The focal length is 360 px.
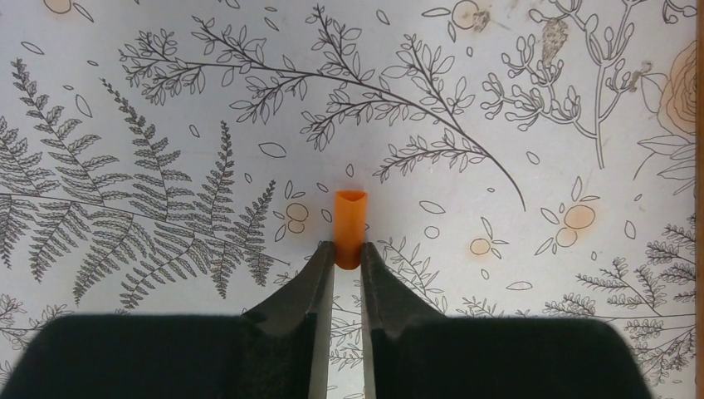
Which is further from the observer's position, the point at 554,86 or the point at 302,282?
the point at 554,86

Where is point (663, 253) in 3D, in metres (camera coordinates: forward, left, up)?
(0.157, -0.138, -0.023)

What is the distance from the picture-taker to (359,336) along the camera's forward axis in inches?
6.79

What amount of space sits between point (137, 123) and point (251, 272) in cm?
7.4

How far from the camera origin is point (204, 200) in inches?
5.70

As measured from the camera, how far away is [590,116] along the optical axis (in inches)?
5.30

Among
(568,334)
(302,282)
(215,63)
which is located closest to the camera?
(568,334)

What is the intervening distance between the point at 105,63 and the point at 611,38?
0.179m

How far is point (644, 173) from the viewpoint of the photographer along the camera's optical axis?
0.469ft

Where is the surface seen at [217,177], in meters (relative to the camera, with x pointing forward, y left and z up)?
(0.141, 0.054, 0.010)

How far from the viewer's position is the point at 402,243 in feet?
0.503

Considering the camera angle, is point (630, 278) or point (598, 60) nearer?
point (598, 60)

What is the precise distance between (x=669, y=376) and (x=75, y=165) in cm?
29.7

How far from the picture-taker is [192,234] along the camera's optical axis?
151mm

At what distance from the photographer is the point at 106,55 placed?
0.407 ft

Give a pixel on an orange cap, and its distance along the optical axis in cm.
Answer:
(349,218), 14.3 cm

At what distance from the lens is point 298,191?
5.67 inches

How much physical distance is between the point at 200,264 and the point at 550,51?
0.162 m
